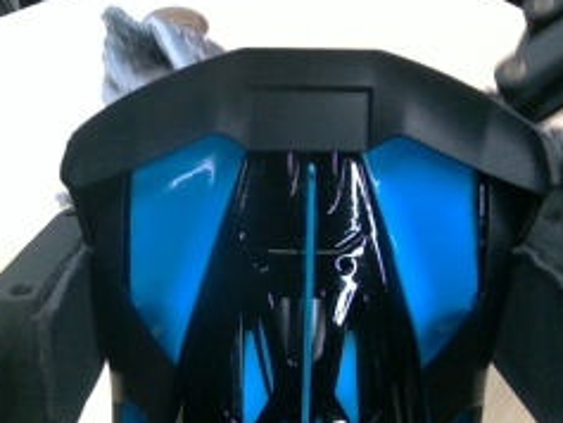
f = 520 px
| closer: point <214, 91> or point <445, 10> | point <214, 91> |
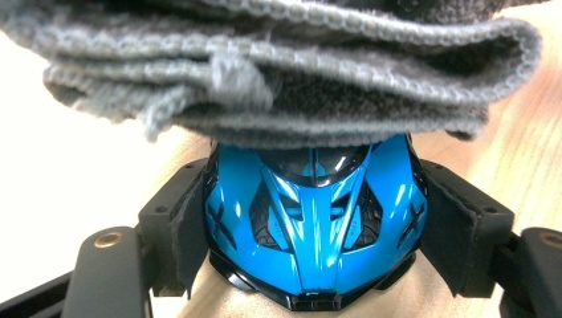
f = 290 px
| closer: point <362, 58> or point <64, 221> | point <362, 58> |
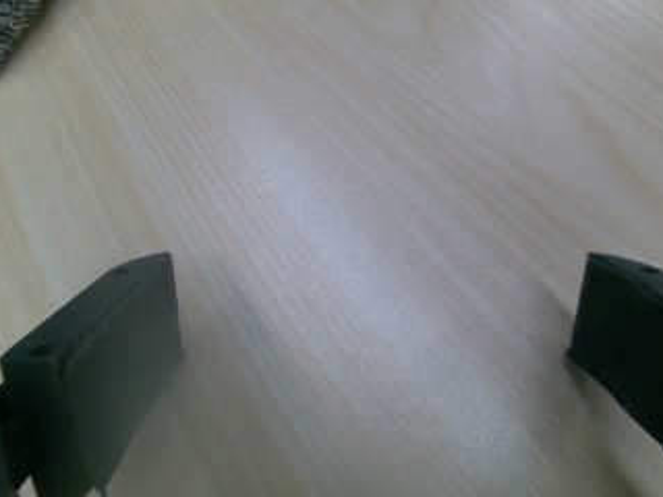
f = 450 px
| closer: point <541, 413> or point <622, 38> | point <541, 413> |
